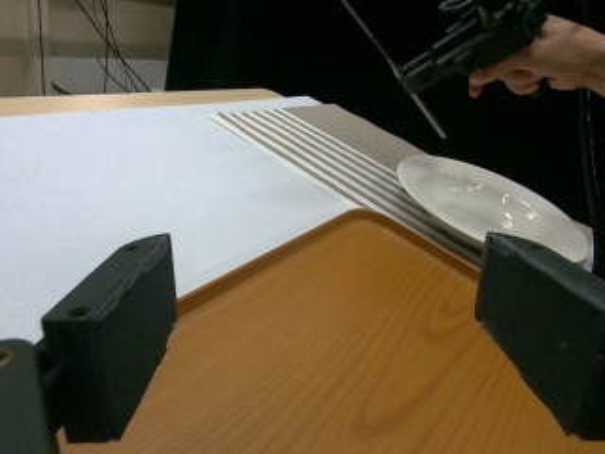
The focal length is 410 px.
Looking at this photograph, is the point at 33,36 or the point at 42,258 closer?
the point at 42,258

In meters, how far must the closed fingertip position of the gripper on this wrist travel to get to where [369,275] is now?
0.229

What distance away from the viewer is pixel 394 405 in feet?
0.776

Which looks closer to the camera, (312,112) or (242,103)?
(242,103)

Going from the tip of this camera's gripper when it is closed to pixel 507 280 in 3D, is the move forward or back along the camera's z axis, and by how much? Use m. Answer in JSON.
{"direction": "back", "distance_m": 0.024}

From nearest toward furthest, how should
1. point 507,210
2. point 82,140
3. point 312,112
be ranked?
point 82,140 → point 507,210 → point 312,112

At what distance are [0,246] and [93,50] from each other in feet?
5.782

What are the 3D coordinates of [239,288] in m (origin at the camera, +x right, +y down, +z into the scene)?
(-0.043, 0.042, 0.281)

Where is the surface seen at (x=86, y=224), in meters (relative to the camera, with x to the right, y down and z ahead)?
(-0.159, -0.002, 0.298)

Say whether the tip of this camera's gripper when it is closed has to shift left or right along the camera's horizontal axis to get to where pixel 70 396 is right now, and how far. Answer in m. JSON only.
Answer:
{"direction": "left", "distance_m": 0.045}

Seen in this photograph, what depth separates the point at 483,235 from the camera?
0.439 m

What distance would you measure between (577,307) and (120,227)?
0.298 metres

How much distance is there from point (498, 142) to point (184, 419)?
2.719ft

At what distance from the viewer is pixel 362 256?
0.356m

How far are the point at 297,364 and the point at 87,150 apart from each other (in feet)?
0.948

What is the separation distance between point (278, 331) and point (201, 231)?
115 millimetres

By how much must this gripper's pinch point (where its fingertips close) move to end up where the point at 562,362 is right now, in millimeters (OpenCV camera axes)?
(39, 17, -40)

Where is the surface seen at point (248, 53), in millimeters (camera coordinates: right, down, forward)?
(-171, -547, 1293)

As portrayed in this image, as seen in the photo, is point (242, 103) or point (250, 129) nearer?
point (250, 129)

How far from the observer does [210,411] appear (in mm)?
203

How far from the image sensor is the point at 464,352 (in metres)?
0.291

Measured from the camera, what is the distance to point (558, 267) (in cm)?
8.0

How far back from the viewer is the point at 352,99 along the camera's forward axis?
3.452ft

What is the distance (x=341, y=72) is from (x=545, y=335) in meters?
1.065

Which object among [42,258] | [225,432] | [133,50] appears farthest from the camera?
[133,50]

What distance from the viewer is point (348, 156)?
558 millimetres

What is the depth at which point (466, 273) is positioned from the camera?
0.373 meters
